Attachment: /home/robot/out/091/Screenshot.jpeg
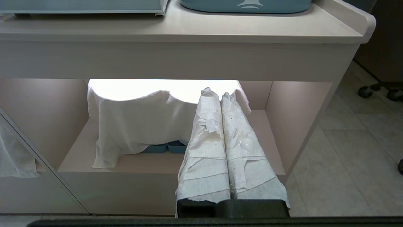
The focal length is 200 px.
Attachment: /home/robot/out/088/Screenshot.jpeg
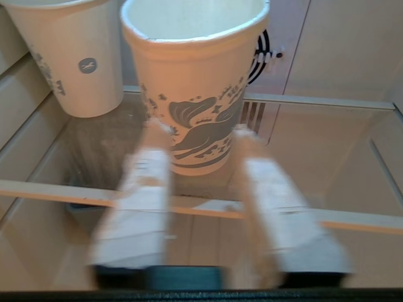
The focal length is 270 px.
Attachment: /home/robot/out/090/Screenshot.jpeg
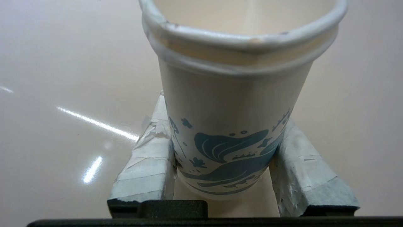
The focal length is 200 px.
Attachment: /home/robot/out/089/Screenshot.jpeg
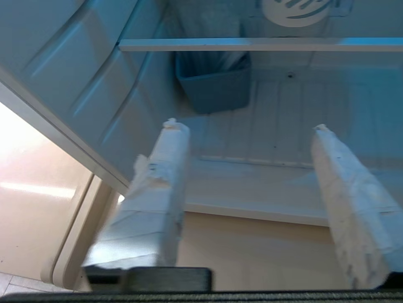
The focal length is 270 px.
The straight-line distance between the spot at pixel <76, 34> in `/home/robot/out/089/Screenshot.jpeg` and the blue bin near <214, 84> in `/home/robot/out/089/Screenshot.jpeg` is 15.5 centimeters.
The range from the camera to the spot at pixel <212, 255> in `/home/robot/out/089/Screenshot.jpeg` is 33.1 centimeters.
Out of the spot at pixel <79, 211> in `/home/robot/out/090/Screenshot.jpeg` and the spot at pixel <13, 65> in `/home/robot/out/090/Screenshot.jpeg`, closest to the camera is the spot at pixel <79, 211> in `/home/robot/out/090/Screenshot.jpeg`.
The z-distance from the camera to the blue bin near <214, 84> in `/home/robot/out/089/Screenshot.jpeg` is 31.7 centimeters.
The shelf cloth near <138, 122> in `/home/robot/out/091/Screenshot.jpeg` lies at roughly 67.3 centimeters from the camera.
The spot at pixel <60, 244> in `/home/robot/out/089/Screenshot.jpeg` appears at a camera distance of 35.6 centimeters.
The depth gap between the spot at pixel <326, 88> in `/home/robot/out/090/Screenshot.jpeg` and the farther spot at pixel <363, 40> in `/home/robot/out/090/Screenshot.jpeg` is 2.8 centimeters.
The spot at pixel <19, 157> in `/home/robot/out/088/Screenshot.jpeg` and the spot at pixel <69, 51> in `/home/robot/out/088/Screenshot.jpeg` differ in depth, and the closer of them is the spot at pixel <69, 51> in `/home/robot/out/088/Screenshot.jpeg`.
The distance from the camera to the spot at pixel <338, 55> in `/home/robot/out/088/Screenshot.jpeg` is 29.3 centimeters.
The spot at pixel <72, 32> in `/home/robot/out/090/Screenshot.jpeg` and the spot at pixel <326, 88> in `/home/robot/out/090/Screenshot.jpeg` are 25.4 centimeters apart.
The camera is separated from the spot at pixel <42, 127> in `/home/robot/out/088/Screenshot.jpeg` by 29.3 centimeters.
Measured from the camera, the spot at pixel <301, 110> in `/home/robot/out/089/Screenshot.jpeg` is 34.0 centimeters away.
